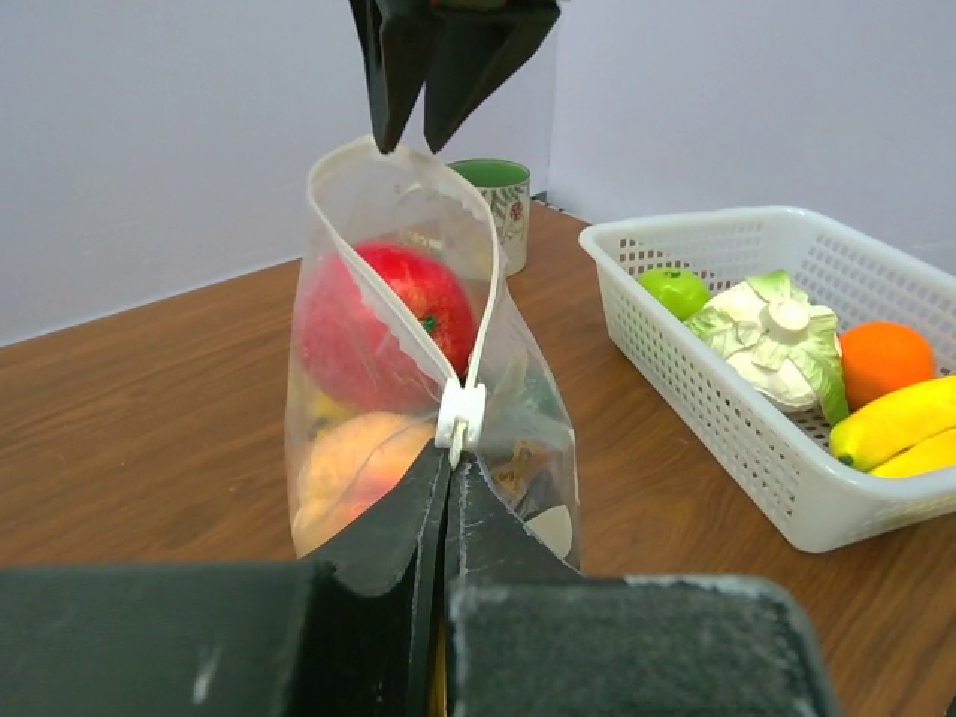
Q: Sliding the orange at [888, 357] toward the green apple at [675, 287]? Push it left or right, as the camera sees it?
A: Left
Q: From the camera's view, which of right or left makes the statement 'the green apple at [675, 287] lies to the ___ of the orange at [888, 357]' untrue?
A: Right
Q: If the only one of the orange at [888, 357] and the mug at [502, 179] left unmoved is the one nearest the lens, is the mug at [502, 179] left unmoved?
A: No
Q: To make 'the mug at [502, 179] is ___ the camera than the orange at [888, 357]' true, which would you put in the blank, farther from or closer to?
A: Farther from
